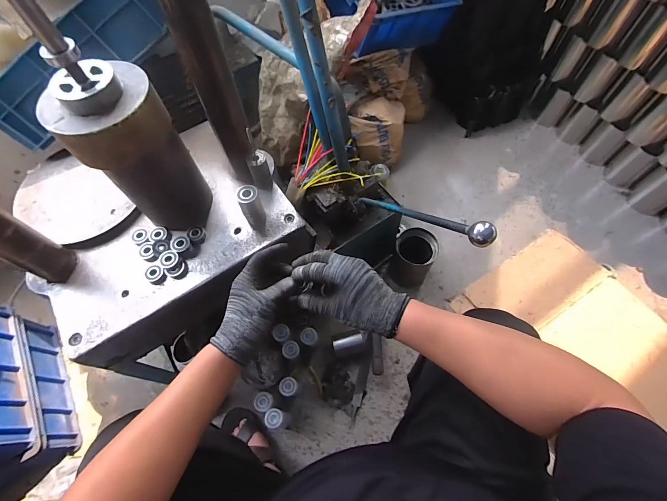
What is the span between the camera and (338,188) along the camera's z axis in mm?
782

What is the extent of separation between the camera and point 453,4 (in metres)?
1.069

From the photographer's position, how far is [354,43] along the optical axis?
73.6 cm

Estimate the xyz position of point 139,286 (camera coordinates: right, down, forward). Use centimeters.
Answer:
(-34.8, 6.5, 59.4)

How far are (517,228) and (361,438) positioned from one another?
81.9 centimetres

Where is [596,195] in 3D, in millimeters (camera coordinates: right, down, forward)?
(1013, -210, 1261)

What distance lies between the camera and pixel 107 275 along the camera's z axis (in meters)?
0.611

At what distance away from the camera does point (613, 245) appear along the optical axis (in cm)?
115.4

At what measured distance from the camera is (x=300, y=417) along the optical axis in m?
0.885

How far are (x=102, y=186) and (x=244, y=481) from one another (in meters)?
0.630

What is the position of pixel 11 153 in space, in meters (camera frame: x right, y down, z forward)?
(-0.908, -0.272, 0.937)

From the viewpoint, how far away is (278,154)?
2.744 feet

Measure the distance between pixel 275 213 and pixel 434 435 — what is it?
472 millimetres

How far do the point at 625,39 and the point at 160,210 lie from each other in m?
1.406

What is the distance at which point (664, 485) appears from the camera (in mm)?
261

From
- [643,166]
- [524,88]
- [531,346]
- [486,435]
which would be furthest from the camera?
[524,88]

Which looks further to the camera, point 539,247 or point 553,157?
point 553,157

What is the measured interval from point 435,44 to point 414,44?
0.404ft

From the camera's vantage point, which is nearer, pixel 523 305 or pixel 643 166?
pixel 523 305

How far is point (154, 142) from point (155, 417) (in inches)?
14.71

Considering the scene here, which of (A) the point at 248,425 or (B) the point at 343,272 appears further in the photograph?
(A) the point at 248,425

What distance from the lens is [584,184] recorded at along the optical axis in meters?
1.281

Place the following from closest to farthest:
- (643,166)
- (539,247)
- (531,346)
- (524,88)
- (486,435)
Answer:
(531,346), (486,435), (539,247), (643,166), (524,88)
